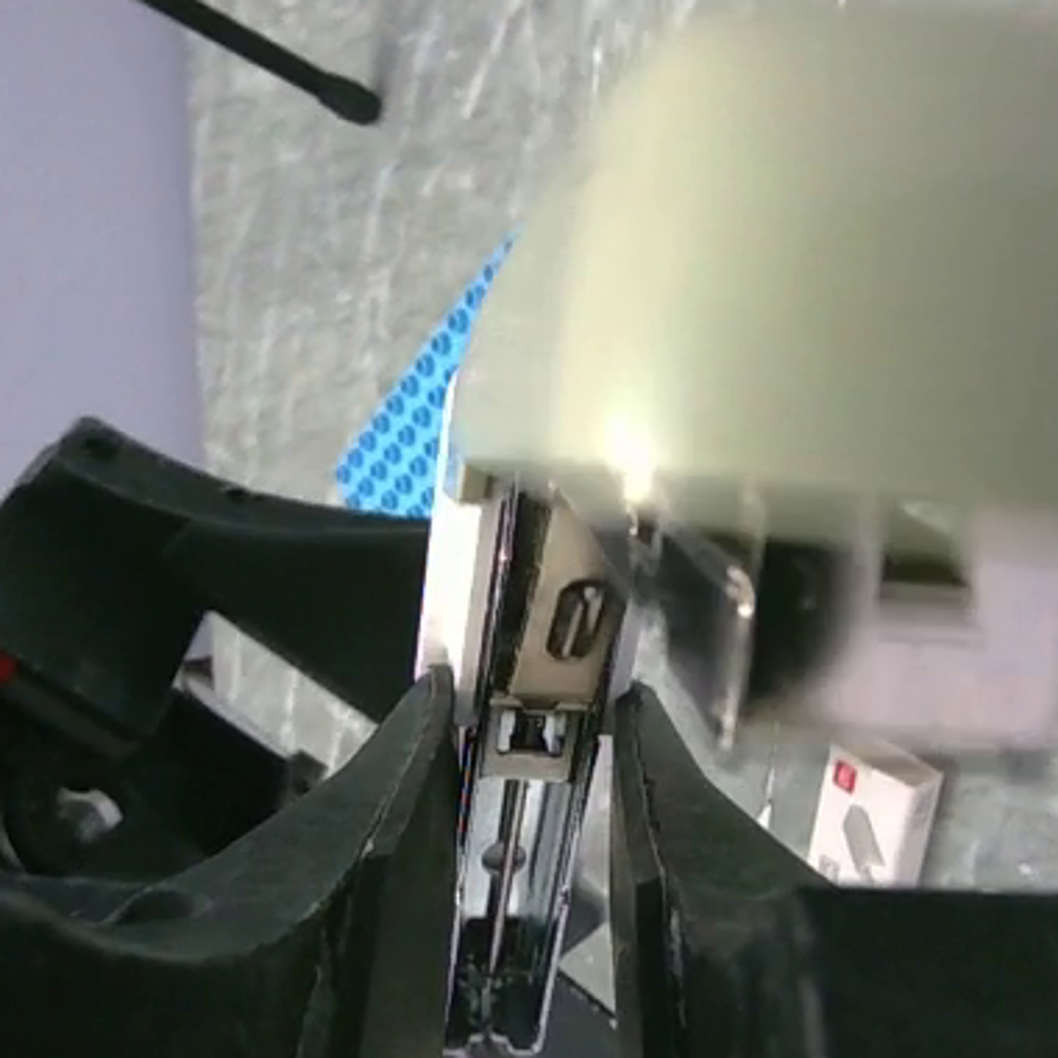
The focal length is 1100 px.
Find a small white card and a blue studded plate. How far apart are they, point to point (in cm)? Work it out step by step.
Small white card: at (878, 789), depth ≈ 32.1 cm
Blue studded plate: at (388, 466), depth ≈ 50.7 cm
Difference across the image ≈ 20.8 cm
Depth difference = 50.7 - 32.1 = 18.6 cm
Total distance = √(difference across the image² + depth difference²) = √(20.8² + 18.6²) = 27.9 cm
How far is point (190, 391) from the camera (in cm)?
75.8
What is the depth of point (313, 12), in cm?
54.8
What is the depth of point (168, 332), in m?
0.744
